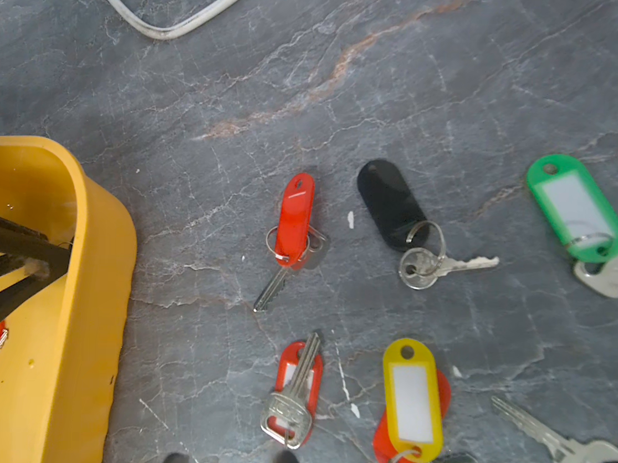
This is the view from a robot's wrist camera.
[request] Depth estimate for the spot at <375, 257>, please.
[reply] 0.203 meters.
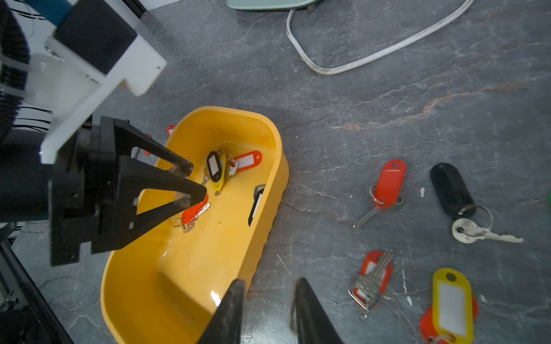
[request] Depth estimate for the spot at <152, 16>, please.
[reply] 0.583 meters.
